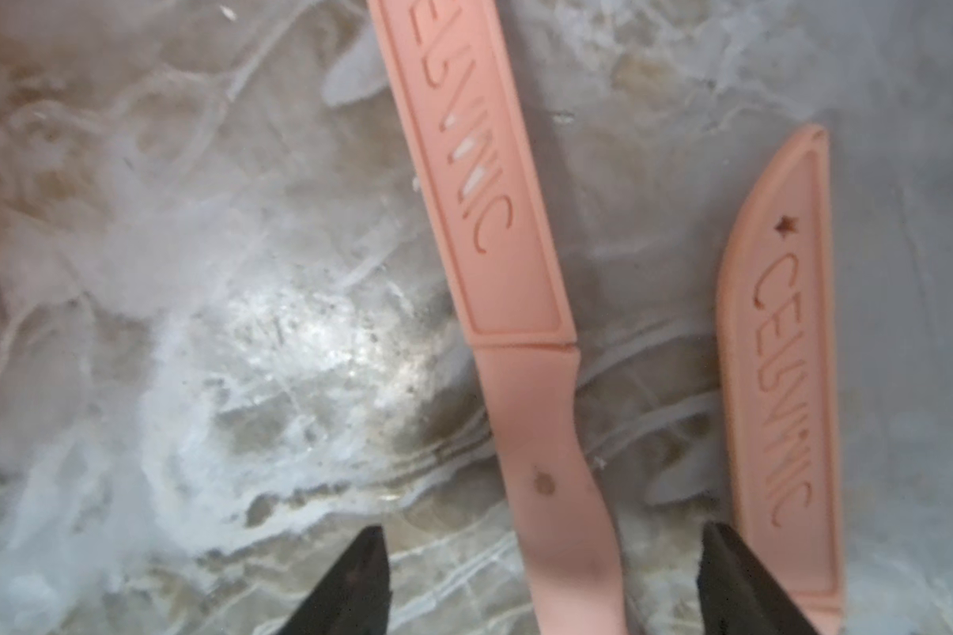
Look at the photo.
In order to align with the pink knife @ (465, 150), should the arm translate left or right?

left

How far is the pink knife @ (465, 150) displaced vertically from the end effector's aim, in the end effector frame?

6.2 centimetres up

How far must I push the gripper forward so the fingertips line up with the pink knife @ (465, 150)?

around 2.5 centimetres

